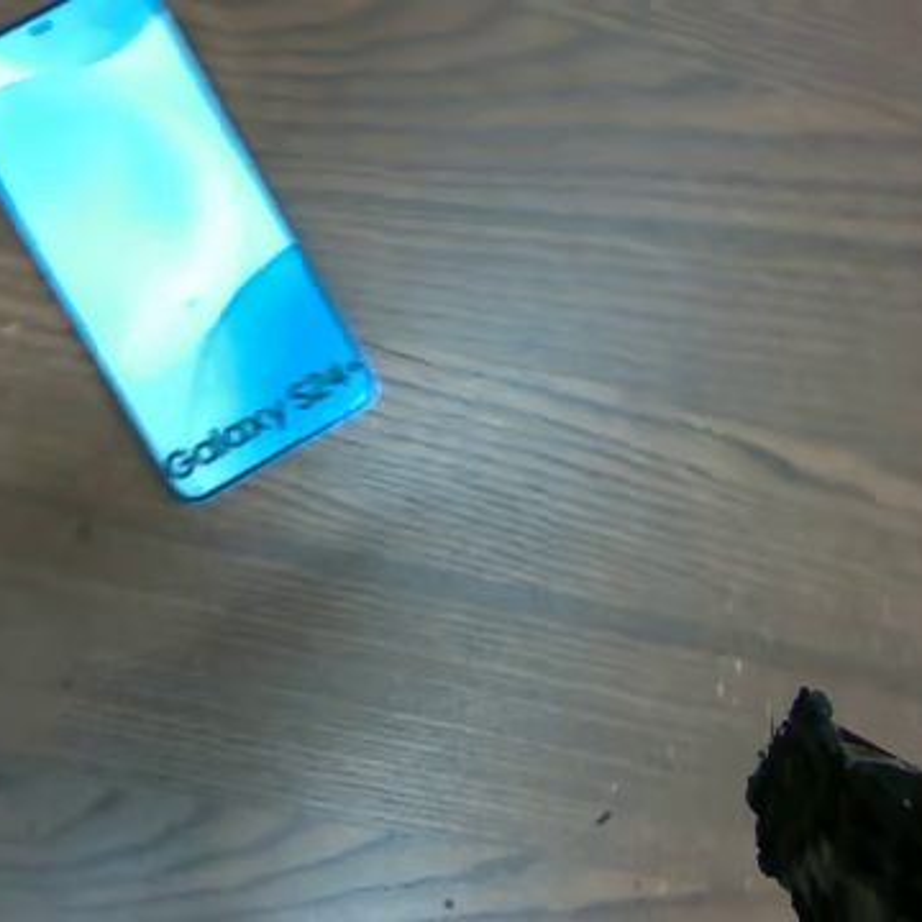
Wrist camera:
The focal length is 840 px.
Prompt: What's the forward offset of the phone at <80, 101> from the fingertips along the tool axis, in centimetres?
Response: 20.7 centimetres

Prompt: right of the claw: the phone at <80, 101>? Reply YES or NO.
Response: NO

